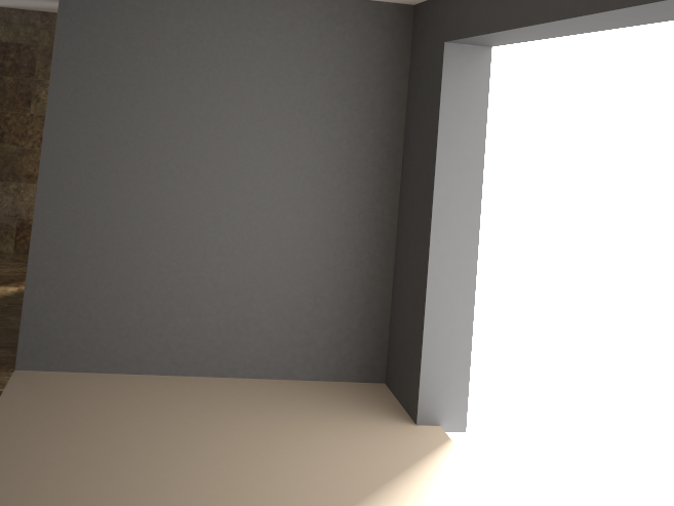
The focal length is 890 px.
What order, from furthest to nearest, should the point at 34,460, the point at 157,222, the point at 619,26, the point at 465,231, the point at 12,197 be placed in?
the point at 12,197 > the point at 157,222 > the point at 465,231 > the point at 34,460 > the point at 619,26

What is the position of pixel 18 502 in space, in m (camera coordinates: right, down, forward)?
(-1.33, 1.01, 4.10)

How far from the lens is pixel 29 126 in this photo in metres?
9.14

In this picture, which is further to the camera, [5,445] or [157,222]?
[157,222]

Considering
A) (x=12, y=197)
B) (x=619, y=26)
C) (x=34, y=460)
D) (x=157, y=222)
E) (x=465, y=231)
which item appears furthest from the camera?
(x=12, y=197)

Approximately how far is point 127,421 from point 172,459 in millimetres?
545

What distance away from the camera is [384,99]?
19.4ft

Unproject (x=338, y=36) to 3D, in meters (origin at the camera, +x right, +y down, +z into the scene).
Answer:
(0.01, -1.41, 5.78)

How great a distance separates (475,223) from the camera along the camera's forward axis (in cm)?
538

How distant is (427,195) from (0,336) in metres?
3.16

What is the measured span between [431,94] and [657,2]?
2.54 meters

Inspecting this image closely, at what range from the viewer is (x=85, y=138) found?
18.3 feet

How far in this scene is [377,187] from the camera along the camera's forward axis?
600cm

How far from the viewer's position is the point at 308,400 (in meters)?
5.74

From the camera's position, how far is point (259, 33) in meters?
5.68

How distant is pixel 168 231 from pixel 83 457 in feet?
5.24

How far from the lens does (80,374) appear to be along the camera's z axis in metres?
5.81

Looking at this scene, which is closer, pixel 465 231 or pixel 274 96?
pixel 465 231

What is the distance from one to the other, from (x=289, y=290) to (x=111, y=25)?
2.07 m

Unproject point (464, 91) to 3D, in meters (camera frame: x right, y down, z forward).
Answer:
(0.76, -0.93, 5.24)

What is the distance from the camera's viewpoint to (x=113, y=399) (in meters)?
5.43

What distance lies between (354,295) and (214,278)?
0.92 meters

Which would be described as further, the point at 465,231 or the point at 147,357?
the point at 147,357
